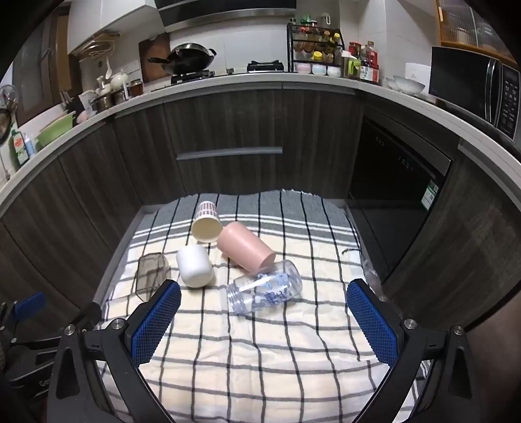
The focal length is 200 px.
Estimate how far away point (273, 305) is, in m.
0.347
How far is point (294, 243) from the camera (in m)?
0.451
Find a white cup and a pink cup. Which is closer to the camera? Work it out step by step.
White cup: at (196, 272), depth: about 34.0 cm
Pink cup: at (237, 241), depth: about 38.0 cm
Depths: 34.0 < 38.0
Closer to the camera: white cup
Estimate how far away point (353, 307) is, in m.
0.093
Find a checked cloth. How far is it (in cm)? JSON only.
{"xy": [297, 360], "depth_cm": 26.4}
